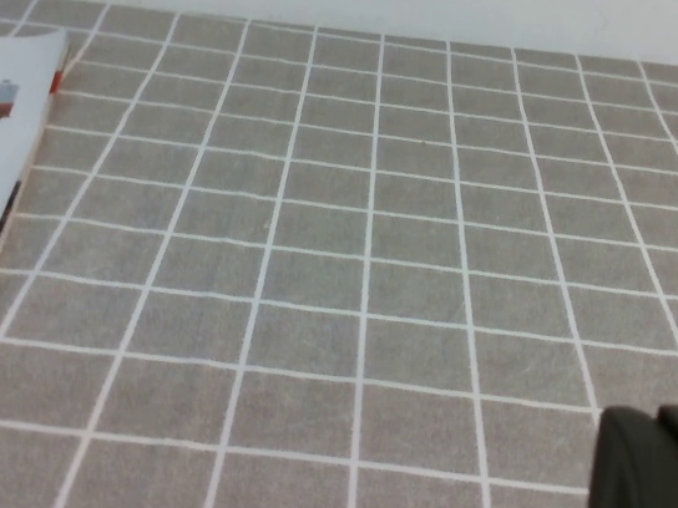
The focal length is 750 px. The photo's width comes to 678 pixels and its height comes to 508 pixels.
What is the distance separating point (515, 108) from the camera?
1.659ft

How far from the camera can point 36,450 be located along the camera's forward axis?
0.274 meters

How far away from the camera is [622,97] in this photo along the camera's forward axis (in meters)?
0.533

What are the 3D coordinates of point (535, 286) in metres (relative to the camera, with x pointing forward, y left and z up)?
(0.372, -0.097, -0.016)

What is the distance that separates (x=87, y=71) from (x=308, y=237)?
0.202m

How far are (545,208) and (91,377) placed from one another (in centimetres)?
25.7

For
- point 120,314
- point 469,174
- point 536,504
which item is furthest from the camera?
point 469,174

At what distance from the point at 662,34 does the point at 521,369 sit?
35.4cm

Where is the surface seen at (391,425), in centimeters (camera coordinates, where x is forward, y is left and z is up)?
(29.9, -2.1, -6.8)

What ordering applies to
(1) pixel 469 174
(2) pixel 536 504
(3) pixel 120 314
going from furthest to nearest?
(1) pixel 469 174, (3) pixel 120 314, (2) pixel 536 504

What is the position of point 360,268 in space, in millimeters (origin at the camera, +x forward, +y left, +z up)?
(369, -11, -7)

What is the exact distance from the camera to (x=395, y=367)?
32.2 cm

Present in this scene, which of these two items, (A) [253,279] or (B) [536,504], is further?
(A) [253,279]

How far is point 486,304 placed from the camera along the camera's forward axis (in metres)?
0.358

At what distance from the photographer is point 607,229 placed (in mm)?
414

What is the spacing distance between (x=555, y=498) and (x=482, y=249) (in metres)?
0.143

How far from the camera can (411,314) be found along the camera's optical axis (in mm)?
348

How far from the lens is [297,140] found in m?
0.450

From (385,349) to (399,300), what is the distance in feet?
0.106

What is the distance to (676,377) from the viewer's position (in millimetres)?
335

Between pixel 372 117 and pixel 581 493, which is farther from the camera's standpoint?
pixel 372 117

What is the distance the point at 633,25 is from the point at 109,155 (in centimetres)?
38.7

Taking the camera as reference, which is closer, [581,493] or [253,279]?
[581,493]
